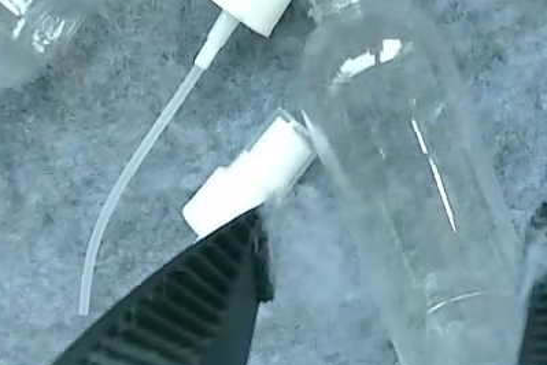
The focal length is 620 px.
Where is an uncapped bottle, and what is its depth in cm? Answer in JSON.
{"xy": [411, 159], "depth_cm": 17.9}
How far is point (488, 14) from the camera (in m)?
0.175
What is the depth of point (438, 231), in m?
0.183
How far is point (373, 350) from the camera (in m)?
0.199
